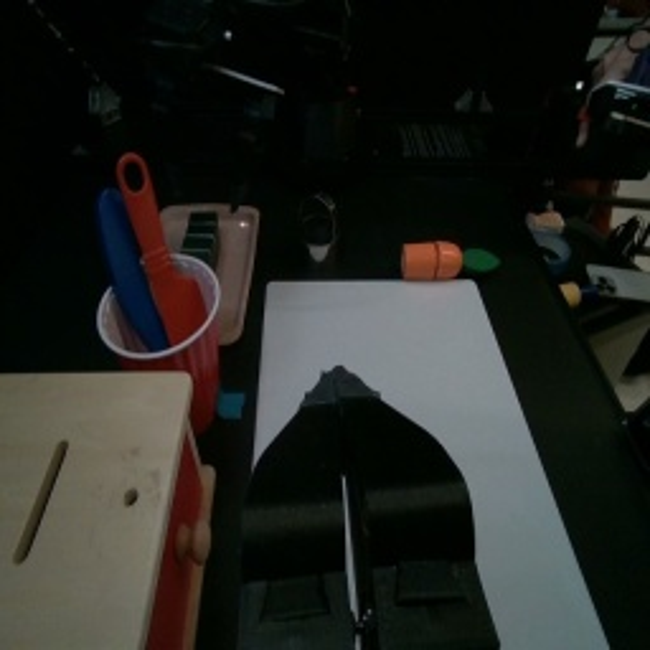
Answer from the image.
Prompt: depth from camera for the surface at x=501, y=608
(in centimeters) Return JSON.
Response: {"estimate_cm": 30.7}

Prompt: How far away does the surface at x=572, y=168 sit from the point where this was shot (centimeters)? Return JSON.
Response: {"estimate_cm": 71.7}

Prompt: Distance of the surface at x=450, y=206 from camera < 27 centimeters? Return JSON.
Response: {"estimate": false}

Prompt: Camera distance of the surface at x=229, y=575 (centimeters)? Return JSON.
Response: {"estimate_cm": 31.9}

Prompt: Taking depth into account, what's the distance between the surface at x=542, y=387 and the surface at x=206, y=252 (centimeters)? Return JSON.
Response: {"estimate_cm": 40.0}

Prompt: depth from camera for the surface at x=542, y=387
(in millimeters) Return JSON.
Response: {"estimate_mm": 431}

